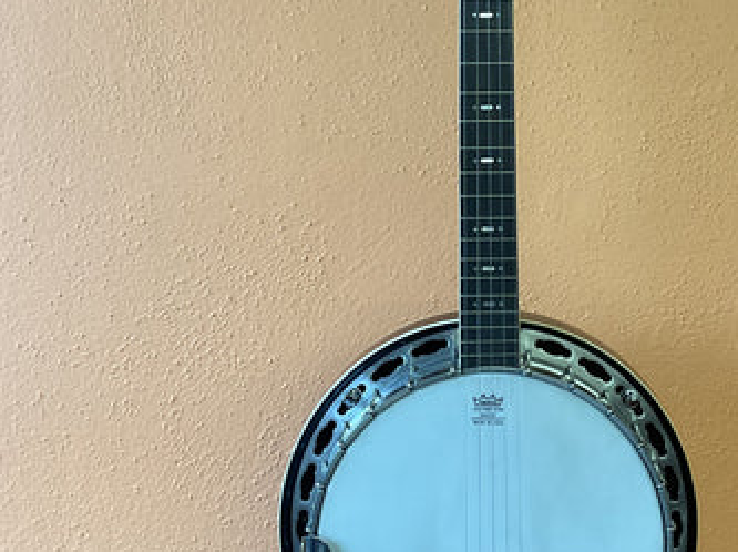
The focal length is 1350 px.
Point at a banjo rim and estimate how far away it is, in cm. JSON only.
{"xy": [435, 366], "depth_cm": 107.2}
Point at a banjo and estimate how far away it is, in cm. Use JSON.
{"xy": [495, 404], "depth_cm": 107.3}
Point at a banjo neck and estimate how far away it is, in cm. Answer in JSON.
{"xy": [488, 74], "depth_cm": 107.1}
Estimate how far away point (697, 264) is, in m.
1.21
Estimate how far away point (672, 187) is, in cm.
120.3
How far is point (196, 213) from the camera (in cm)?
120.1
